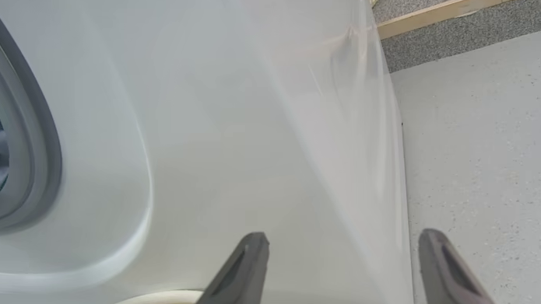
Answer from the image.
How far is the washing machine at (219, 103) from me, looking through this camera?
20.9 cm
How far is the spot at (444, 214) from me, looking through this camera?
53.1 cm
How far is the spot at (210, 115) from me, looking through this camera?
21.6 cm
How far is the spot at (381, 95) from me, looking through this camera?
52.0 cm
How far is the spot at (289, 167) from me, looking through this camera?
23.2 cm
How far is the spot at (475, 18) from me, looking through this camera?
74.7 cm
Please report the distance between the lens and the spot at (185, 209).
27.6 cm
